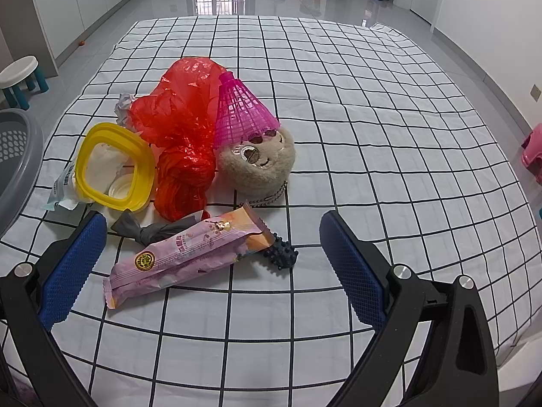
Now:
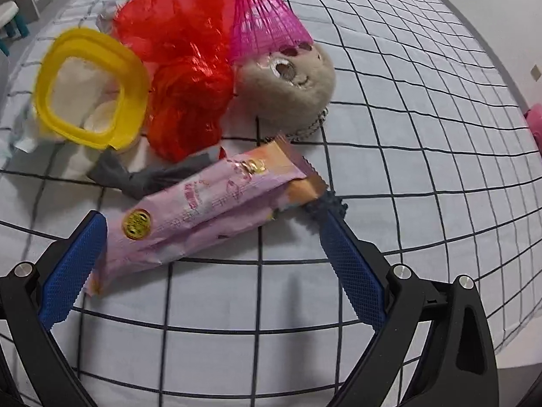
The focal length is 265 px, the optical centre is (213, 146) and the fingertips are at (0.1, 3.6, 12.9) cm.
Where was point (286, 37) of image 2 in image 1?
[253, 128]
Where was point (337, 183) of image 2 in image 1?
[293, 236]
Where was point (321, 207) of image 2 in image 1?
[276, 253]
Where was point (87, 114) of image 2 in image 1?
[111, 183]
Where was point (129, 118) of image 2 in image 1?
[141, 189]
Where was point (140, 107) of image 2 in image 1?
[149, 181]
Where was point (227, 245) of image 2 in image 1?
[207, 278]
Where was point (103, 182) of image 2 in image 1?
[122, 233]
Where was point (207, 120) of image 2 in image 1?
[195, 193]
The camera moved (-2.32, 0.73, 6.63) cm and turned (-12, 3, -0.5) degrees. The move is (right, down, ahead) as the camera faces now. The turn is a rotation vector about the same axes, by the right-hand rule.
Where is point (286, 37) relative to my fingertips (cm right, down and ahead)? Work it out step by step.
Same point in image 1: (253, 128)
Lens distortion: too large to triangulate
Depth ≈ 16.1 cm
Right of the camera ≈ 4.9 cm
Down from the camera ≈ -7.2 cm
Offset = (right, down, depth) - fingertips = (4.9, -7.2, 16.1) - (0.1, 3.6, 12.9) = (4.8, -10.8, 3.2) cm
Between the fingers? no
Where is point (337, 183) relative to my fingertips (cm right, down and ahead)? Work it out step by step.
Same point in image 1: (293, 236)
Lens distortion: large, but it has little effect on this depth
Without the rotation = (293, 236) rotated by (12, -3, 0.5) degrees = (274, 177)
Disparity in x = 274 - 337 = -63 px
Pixels from centre = 274 - 213 = 61 px
Depth = (focal length · move right - pixels from centre · move ahead) / disparity = (265 · (-2.32) - 61 · 6.63) / (-63) = (-614.8 - 404.43) / (-63) = -1019.23 / (-63) = 16.2 cm
Right of the camera ≈ 8.2 cm
Down from the camera ≈ 2.5 cm
Offset = (right, down, depth) - fingertips = (8.2, 2.5, 16.2) - (0.1, 3.6, 12.9) = (8.1, -1.1, 3.3) cm
Between the fingers? no
